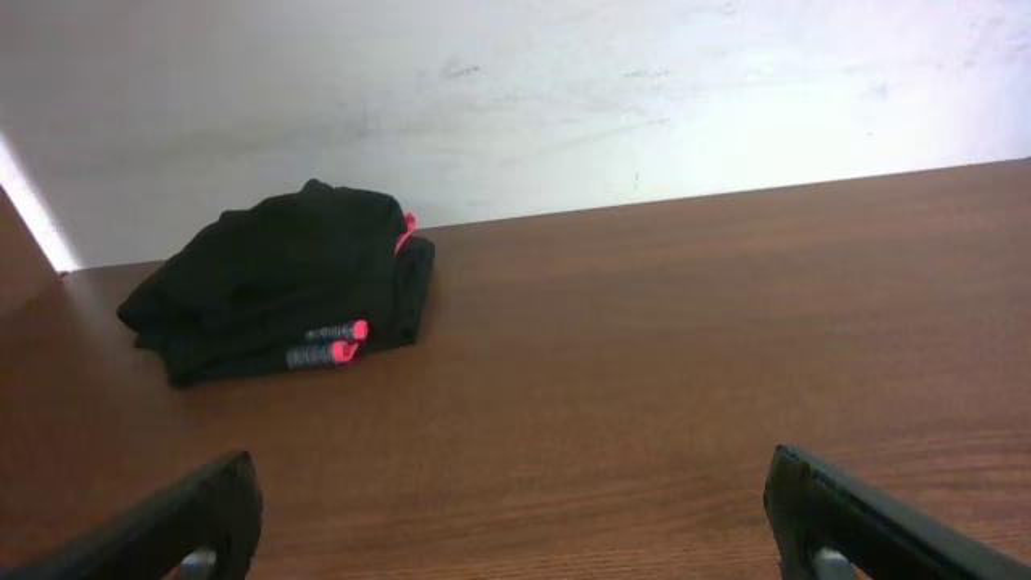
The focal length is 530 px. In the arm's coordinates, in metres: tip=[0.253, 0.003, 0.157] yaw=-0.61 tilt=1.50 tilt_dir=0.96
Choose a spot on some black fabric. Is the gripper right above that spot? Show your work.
Black fabric: at (292, 268)
Where the gripper would land: below the image
Offset right in the image ≈ -0.188 m
Offset up in the image ≈ 0.303 m
Image right, in the arm's axes = (cos(yaw), sin(yaw)) = (cos(-0.61), sin(-0.61)) = (0.820, -0.573)
Image up, in the arm's axes = (-sin(yaw), cos(yaw)) = (0.573, 0.820)
Move = offset right × image right + offset up × image up = -0.188 × (0.820, -0.573) + 0.303 × (0.573, 0.820) = (0.019, 0.356) m
New position = tip + move = (0.253, 0.003) + (0.019, 0.356) = (0.272, 0.359) m
Length of the move = √(0.019² + 0.356²) = 0.357 m
Lined up (within 0.02 m)? 0.357 ≥ 0.02, so no
